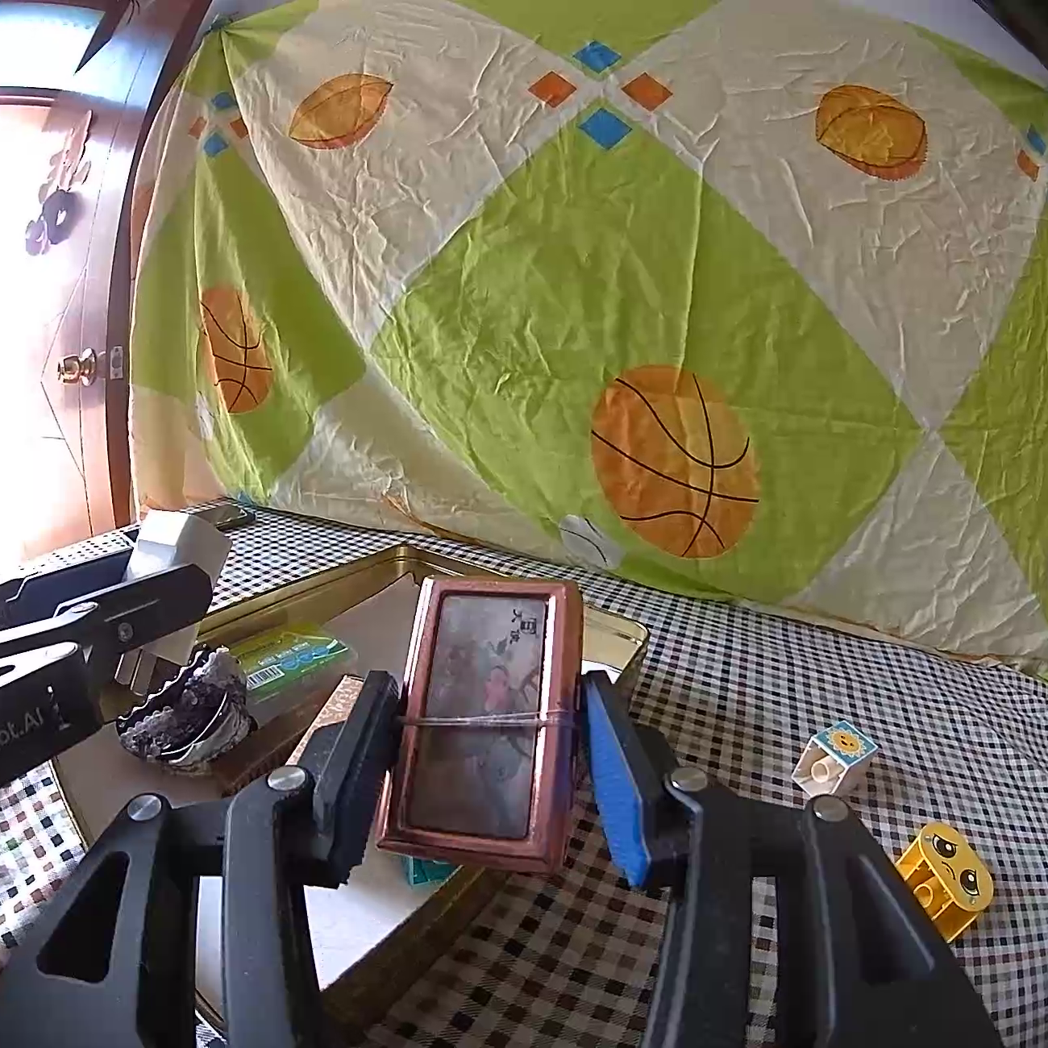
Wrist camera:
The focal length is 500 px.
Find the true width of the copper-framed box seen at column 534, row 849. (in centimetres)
3.9 cm
